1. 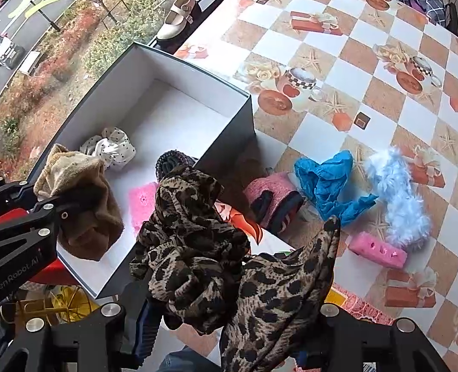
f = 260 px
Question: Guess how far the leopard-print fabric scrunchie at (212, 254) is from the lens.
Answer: 4.1 inches

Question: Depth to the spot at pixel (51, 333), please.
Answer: 2.4 inches

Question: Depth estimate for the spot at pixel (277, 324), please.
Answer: 2.7 inches

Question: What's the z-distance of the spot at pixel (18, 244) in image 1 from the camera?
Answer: 4.1 inches

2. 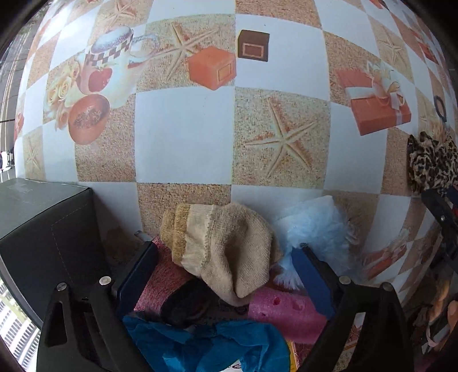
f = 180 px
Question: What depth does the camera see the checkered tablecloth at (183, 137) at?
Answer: 4.0 inches

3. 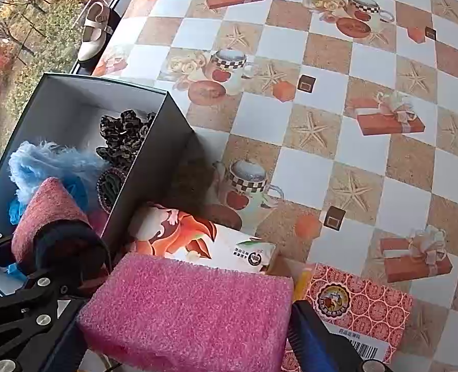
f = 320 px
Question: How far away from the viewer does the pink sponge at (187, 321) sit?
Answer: 3.5 inches

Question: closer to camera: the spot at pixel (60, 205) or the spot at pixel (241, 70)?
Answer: the spot at pixel (60, 205)

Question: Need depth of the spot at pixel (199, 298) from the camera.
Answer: 3.9 inches

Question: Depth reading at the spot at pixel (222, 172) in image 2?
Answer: 4.3 inches

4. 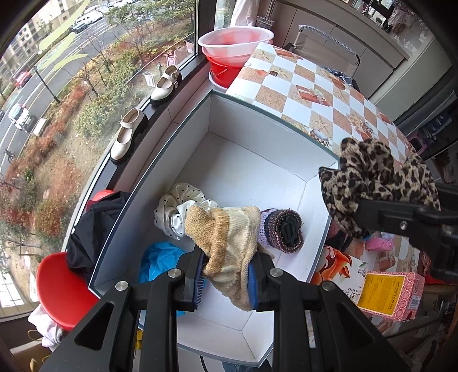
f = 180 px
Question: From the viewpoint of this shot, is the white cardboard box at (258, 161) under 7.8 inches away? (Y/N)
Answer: N

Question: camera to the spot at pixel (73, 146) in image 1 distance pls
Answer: 13.4 inches

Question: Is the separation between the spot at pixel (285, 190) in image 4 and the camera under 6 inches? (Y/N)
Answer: N

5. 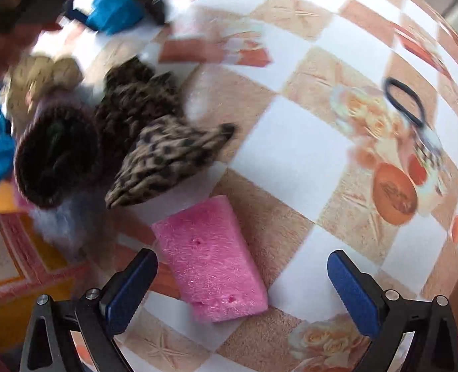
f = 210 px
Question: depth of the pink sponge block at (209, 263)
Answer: 4.4 inches

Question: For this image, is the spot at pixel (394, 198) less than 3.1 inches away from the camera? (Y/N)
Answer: N

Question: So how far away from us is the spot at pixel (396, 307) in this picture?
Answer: 1.8 inches

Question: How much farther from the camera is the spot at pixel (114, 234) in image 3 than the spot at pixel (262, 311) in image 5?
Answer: 7.5 inches

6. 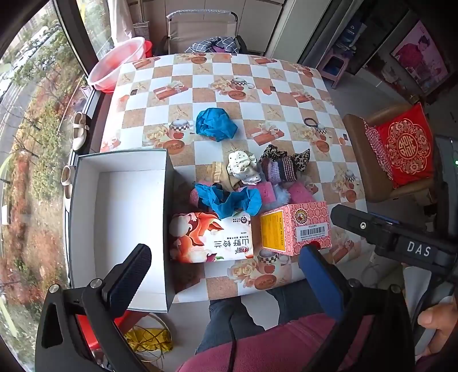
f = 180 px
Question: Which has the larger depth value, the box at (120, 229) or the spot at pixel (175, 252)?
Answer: the box at (120, 229)

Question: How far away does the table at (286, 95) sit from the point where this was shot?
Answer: 19.0 inches

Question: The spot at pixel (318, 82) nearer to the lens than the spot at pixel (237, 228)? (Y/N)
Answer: N

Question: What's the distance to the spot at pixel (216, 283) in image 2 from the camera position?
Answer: 3.7 inches

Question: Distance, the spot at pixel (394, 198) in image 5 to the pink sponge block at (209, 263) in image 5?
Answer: 5.3 inches

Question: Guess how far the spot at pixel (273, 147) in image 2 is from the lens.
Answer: 4.0 inches

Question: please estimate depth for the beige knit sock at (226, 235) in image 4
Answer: 3.5 inches

